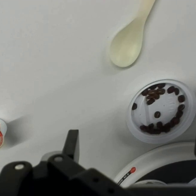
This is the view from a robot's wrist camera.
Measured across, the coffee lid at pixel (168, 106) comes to 0.095 m.
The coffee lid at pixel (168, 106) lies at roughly 0.292 m from the camera.
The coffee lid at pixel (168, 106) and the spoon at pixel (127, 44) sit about 0.103 m from each other.
